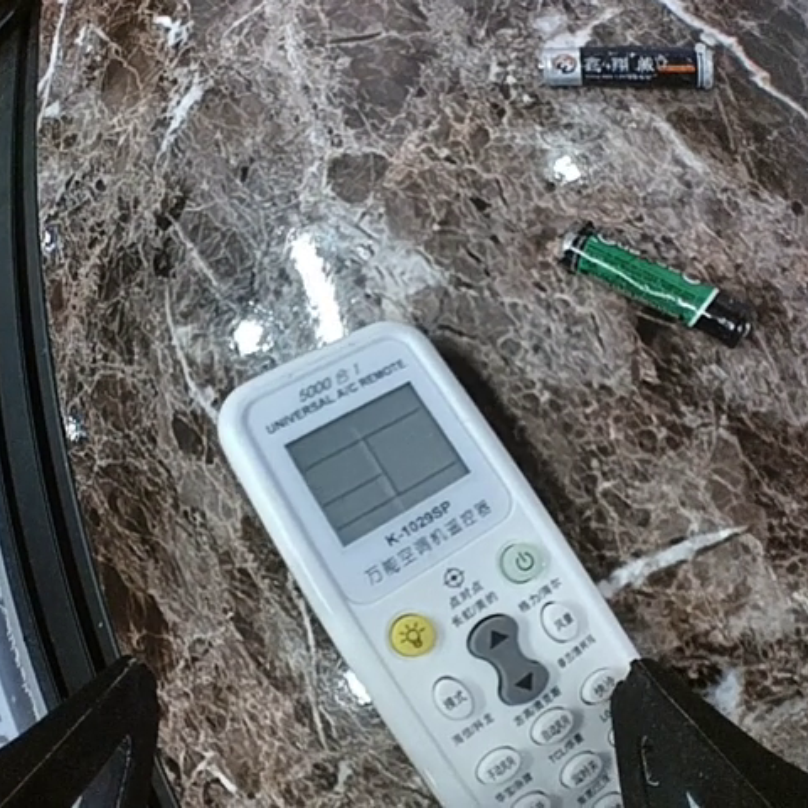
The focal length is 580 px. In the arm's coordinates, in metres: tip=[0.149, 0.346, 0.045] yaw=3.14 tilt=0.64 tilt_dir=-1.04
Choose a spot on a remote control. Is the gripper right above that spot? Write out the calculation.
Remote control: pixel (448, 590)
Spot straight below the gripper: (388, 698)
Gap right in the image ≈ 0.009 m
Gap up in the image ≈ 0.019 m
Image right, in the arm's axes = (cos(yaw), sin(yaw)) = (cos(3.14), sin(3.14)) = (-1.000, 0.002)
Image up, in the arm's axes = (-sin(yaw), cos(yaw)) = (-0.002, -1.000)
Move = gap right × image right + gap up × image up = 0.009 × (-1.000, 0.002) + 0.019 × (-0.002, -1.000) = (-0.009, -0.019) m
Goal = tip + move = (0.149, 0.346) + (-0.009, -0.019) = (0.140, 0.327) m
Length of the move = √((-0.009)² + (-0.019)²) = 0.021 m
Lined up (within 0.02 m)? 0.021 ≥ 0.02, so no
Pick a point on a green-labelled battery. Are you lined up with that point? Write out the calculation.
Green-labelled battery: pixel (665, 290)
Spot straight below the gripper: (388, 698)
Gap right in the image ≈ 0.051 m
Gap up in the image ≈ 0.075 m
Image right, in the arm's axes = (cos(yaw), sin(yaw)) = (cos(3.14), sin(3.14)) = (-1.000, 0.002)
Image up, in the arm's axes = (-sin(yaw), cos(yaw)) = (-0.002, -1.000)
Move = gap right × image right + gap up × image up = 0.051 × (-1.000, 0.002) + 0.075 × (-0.002, -1.000) = (-0.051, -0.075) m
Goal = tip + move = (0.149, 0.346) + (-0.051, -0.075) = (0.098, 0.271) m
Length of the move = √((-0.051)² + (-0.075)²) = 0.091 m
Lined up (within 0.02 m)? 0.091 ≥ 0.02, so no
